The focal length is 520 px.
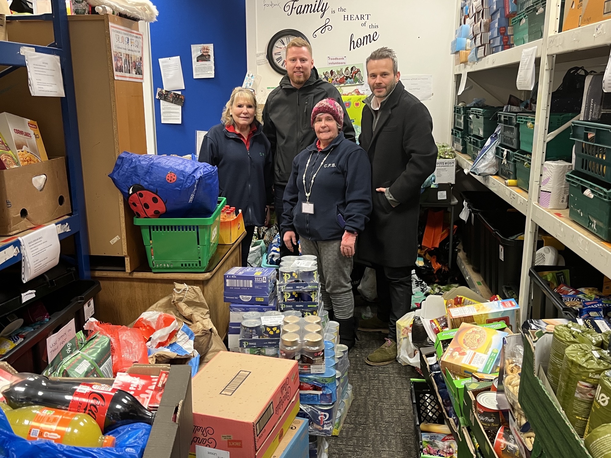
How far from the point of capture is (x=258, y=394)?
64.5 inches

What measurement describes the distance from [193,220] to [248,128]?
1293mm

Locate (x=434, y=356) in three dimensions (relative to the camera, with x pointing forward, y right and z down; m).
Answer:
(2.42, 0.61, 0.60)

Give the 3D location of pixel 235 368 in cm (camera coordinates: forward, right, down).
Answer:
(183, -25, 50)

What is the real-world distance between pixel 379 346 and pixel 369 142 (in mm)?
1320

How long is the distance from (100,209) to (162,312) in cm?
52

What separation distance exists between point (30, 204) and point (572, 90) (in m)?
2.30

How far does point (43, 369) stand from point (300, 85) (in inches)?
90.2

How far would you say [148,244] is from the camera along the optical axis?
7.65 feet

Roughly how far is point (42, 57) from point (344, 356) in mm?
1774

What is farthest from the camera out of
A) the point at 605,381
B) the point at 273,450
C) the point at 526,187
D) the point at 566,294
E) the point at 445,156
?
the point at 445,156

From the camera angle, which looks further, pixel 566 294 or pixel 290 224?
pixel 290 224

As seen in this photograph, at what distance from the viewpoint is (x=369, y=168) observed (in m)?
2.97

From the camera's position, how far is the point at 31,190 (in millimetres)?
1809

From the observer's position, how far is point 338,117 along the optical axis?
295 centimetres

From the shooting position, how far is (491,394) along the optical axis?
160 centimetres

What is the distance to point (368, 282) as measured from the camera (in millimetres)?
3863

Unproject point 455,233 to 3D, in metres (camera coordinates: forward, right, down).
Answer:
(4.36, 1.27, 0.04)

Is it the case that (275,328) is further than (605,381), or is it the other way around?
(275,328)

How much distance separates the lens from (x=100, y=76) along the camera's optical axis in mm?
2113

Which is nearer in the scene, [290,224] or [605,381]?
[605,381]

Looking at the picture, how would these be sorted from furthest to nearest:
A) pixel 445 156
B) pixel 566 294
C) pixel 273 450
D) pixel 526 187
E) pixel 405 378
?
1. pixel 445 156
2. pixel 405 378
3. pixel 526 187
4. pixel 566 294
5. pixel 273 450

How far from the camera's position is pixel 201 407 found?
156 centimetres
